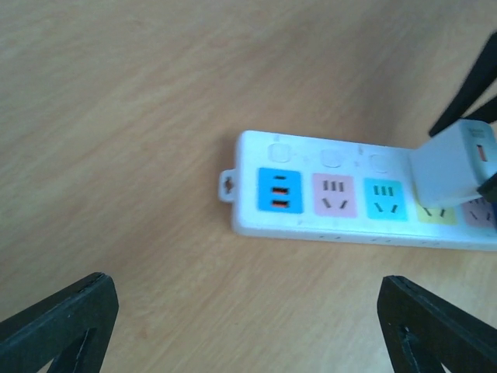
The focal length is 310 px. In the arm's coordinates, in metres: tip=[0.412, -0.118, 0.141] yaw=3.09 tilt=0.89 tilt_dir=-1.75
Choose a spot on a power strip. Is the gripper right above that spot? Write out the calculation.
Power strip: at (293, 186)
Where the gripper would land: (220, 308)
Gap right in the image ≈ 0.048 m
Gap up in the image ≈ 0.083 m
Image right, in the arm's axes = (cos(yaw), sin(yaw)) = (cos(3.09), sin(3.09)) = (-0.999, 0.052)
Image up, in the arm's axes = (-sin(yaw), cos(yaw)) = (-0.052, -0.999)
Move = gap right × image right + gap up × image up = 0.048 × (-0.999, 0.052) + 0.083 × (-0.052, -0.999) = (-0.052, -0.080) m
Target = tip + move = (0.412, -0.118) + (-0.052, -0.080) = (0.360, -0.198) m
Distance to move = √((-0.052)² + (-0.080)²) = 0.095 m
Lined up (within 0.02 m)? 0.095 ≥ 0.02, so no
